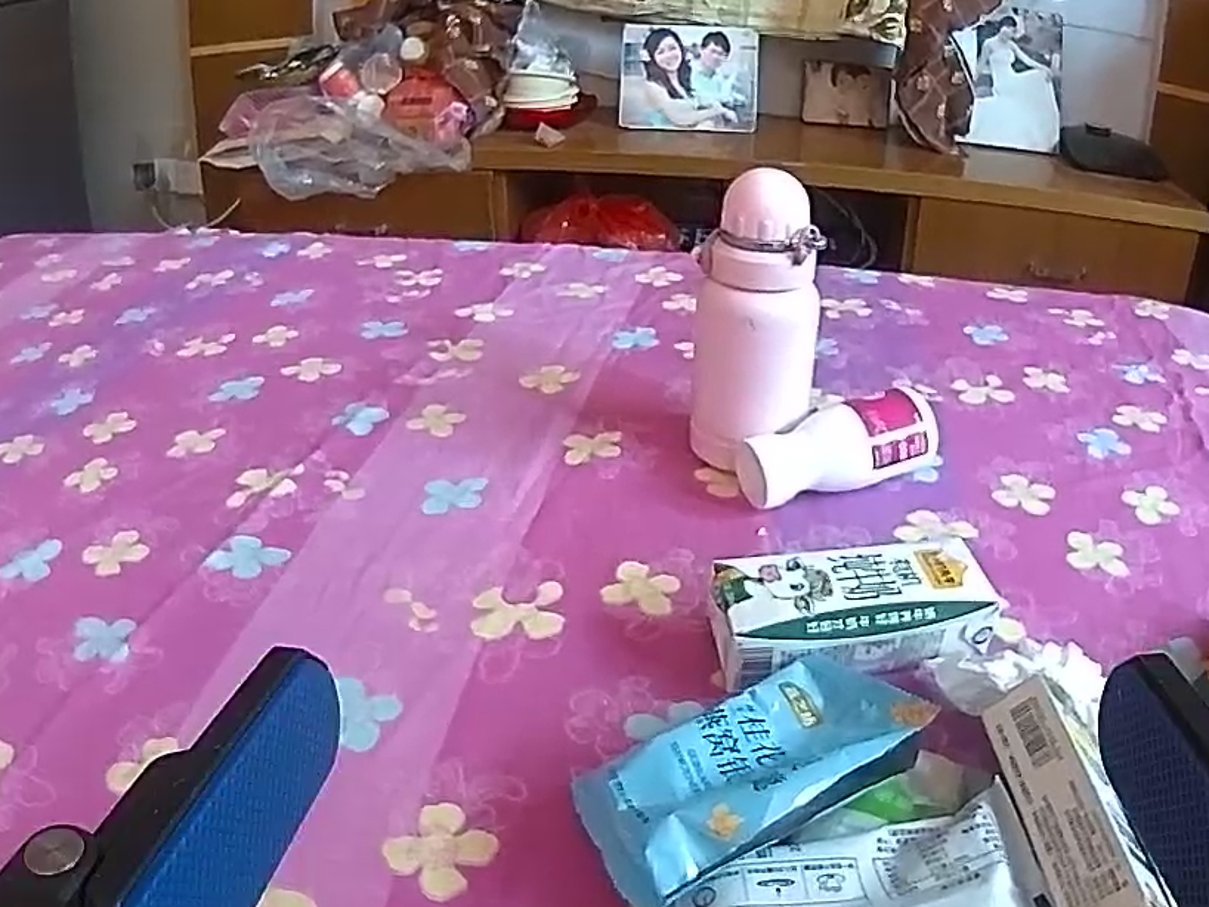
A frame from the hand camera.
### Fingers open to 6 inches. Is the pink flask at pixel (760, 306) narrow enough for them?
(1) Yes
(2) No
(1)

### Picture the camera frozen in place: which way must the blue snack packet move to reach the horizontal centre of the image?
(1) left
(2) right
(1)

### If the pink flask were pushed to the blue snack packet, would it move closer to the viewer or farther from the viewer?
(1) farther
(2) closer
(2)

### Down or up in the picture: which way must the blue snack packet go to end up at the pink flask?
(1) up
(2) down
(1)

